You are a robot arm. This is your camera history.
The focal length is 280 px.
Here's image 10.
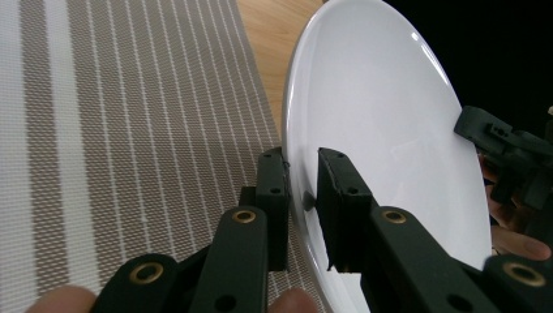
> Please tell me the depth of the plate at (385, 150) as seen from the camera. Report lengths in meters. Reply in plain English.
The distance from the camera to the plate at (385, 150) is 0.192 m.
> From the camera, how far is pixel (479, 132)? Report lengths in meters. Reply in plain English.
The distance between the lens and pixel (479, 132) is 0.219 m.
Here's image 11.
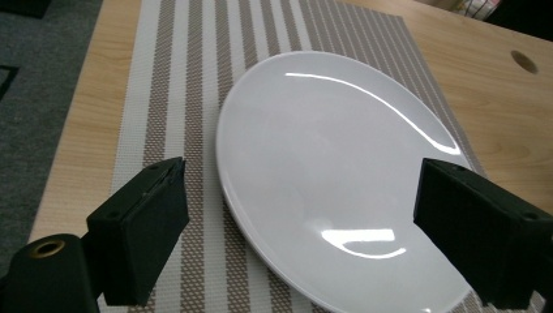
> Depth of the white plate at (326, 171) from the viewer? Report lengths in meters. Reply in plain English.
The distance from the camera to the white plate at (326, 171) comes out to 0.201 m.
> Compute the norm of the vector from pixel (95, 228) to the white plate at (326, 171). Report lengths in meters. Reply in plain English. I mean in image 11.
The direct distance between pixel (95, 228) and the white plate at (326, 171) works out to 0.160 m.
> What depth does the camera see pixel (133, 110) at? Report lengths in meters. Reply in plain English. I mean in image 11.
Relative to the camera, pixel (133, 110) sits at a depth of 0.177 m.
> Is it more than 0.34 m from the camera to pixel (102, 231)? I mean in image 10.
no
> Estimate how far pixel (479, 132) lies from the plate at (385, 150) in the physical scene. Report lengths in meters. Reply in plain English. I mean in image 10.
Measured point to point, the plate at (385, 150) and pixel (479, 132) are 0.089 m apart.
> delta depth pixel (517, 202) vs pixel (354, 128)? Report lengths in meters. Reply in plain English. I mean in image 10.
Subtracting the depth of pixel (354, 128) from that of pixel (517, 202) gives 0.054 m.
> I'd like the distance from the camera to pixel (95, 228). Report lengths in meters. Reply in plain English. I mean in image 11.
Pixel (95, 228) is at a depth of 0.060 m.
